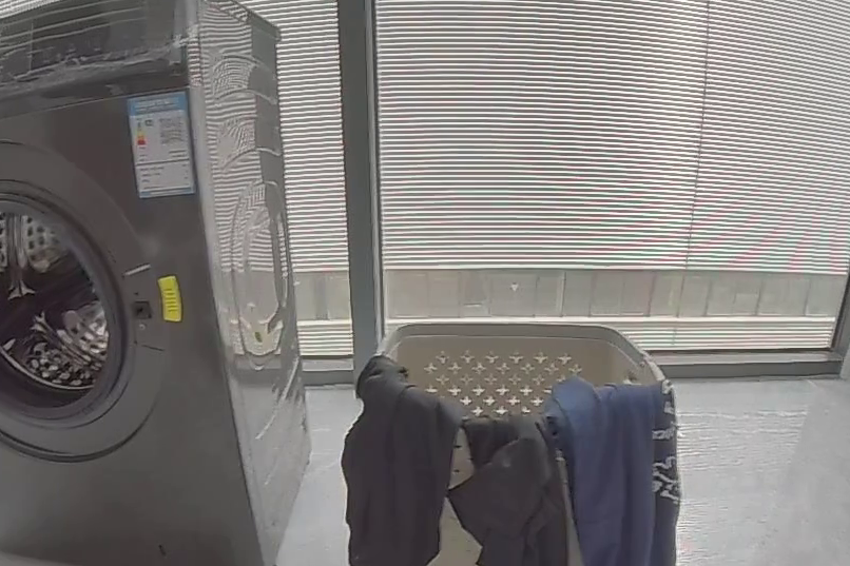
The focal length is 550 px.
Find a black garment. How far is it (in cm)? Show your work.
Position in the image: (513, 502)
Edges: (454, 506), (566, 504)
Span in the image = sqrt((566 - 454)^2 + (506 - 504)^2) = 112 px
Physical span: about 13.9 cm
Distance = focal length * physical span / span in the image = 550 * 13.9 / 112 = 68.3 cm
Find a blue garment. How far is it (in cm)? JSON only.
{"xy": [618, 434], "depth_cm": 61.8}
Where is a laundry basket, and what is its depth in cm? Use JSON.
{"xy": [499, 367], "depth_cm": 89.6}
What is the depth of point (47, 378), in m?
0.77
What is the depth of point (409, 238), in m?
1.39
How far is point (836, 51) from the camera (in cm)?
111.2
